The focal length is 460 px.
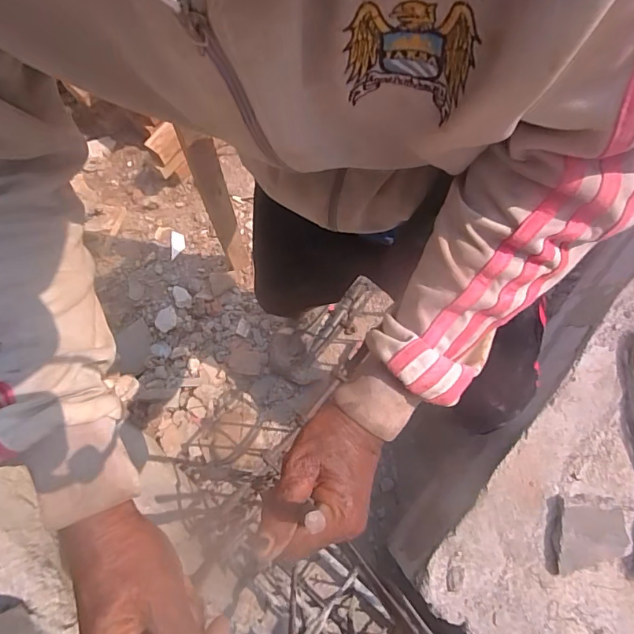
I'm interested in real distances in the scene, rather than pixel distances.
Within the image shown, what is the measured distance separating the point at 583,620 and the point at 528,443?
29.3 cm

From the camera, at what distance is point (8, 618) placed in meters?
0.370

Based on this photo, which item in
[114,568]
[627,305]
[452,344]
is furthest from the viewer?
[627,305]

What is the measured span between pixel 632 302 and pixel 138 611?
38.20 inches

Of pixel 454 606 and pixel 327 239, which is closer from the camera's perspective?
pixel 327 239

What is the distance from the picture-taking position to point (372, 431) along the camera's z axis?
334 mm

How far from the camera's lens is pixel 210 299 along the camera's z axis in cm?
136.5

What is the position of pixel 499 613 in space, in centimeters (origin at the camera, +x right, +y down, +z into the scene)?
(30.3, 49.4, 76.0)

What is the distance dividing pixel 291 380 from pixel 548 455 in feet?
2.247

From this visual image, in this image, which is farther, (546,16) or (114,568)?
(114,568)

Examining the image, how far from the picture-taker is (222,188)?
1.019 meters

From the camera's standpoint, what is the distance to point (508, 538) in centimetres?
78.5

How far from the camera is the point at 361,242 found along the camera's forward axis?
65.7 centimetres

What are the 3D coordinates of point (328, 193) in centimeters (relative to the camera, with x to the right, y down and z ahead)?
(1.1, -11.4, 42.5)

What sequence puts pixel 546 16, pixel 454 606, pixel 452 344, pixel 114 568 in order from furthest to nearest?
pixel 454 606, pixel 452 344, pixel 114 568, pixel 546 16

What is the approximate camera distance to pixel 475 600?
759 millimetres

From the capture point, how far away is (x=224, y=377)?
50.95 inches

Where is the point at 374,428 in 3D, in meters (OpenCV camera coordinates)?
(0.042, 0.081, 0.334)

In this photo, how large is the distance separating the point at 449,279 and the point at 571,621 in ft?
2.510

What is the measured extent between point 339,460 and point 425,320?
115 mm

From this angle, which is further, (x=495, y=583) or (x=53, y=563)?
(x=495, y=583)

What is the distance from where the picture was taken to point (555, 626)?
760mm

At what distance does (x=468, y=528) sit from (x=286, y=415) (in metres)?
0.600
